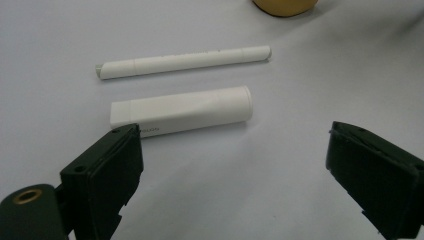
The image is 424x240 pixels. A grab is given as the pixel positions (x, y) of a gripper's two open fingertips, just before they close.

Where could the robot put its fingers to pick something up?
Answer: [[179, 53], [187, 79]]

